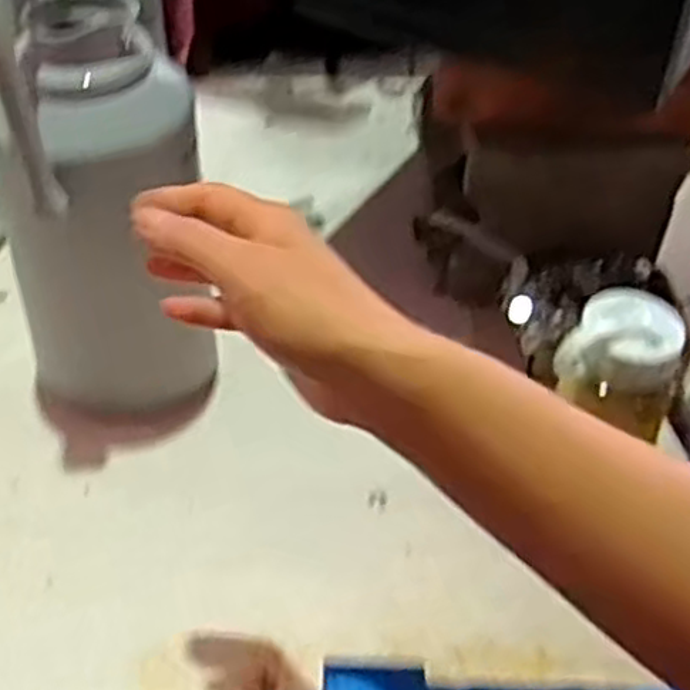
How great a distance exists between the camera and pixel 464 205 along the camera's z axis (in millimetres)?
894

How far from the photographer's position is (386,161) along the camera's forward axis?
44.29 inches

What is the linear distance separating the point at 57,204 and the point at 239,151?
0.490 m

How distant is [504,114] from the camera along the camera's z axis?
803 millimetres

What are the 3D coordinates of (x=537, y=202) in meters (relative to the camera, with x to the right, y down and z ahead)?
(0.183, -0.138, 0.897)

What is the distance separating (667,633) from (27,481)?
55.9cm

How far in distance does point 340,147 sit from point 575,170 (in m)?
0.344

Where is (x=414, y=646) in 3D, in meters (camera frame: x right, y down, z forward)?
(0.047, 0.212, 0.687)

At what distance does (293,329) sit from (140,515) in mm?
439

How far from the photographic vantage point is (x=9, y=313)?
0.902 metres

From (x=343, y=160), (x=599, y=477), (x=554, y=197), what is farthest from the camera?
(x=343, y=160)

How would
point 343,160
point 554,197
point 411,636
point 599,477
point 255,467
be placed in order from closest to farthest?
1. point 599,477
2. point 411,636
3. point 255,467
4. point 554,197
5. point 343,160

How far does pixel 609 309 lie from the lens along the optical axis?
65.7 centimetres

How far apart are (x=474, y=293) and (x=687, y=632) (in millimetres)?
632

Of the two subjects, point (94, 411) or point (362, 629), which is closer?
point (362, 629)

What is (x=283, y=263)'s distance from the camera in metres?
0.367

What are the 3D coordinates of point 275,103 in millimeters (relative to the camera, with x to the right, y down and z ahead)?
(-93, -322, 1194)

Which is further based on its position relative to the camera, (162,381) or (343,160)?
(343,160)

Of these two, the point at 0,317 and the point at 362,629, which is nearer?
the point at 362,629

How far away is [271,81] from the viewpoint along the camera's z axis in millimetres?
1243

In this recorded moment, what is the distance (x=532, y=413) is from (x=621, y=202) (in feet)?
1.959

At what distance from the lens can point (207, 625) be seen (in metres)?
0.692

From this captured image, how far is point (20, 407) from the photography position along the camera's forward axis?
0.812m
